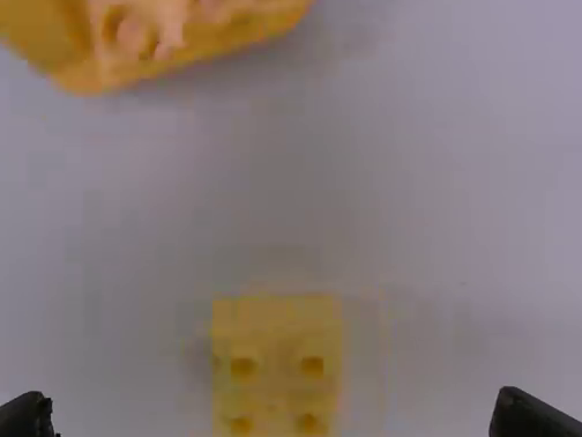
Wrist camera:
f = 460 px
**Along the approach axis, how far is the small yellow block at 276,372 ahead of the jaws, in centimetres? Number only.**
1.1

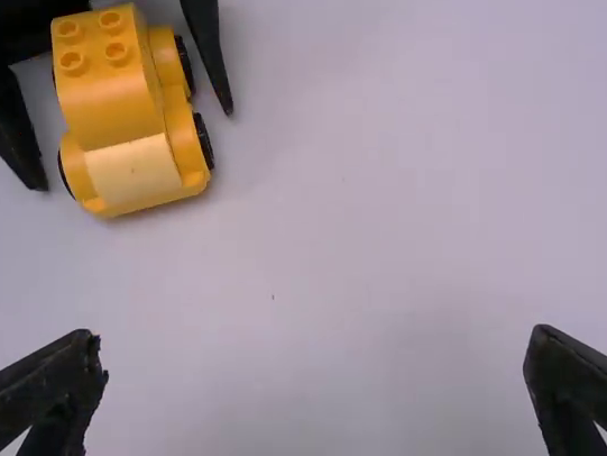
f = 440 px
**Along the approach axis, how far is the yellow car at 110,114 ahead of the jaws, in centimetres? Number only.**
8.8

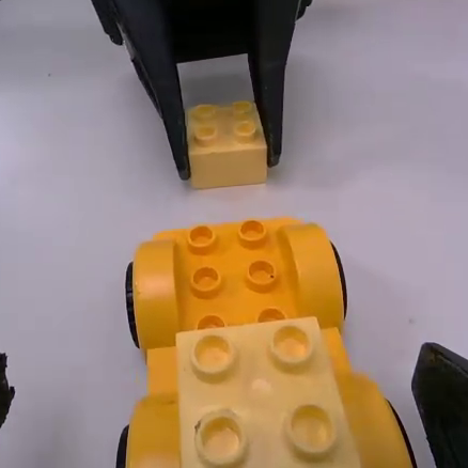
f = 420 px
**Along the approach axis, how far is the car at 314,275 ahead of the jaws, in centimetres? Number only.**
2.3

